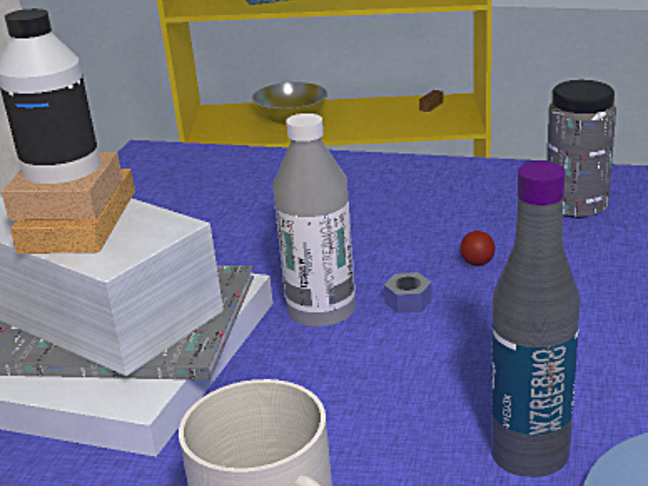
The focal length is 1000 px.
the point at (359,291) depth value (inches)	37.9
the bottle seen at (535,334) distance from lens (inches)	25.7
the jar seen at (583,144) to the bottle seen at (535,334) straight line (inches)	16.4
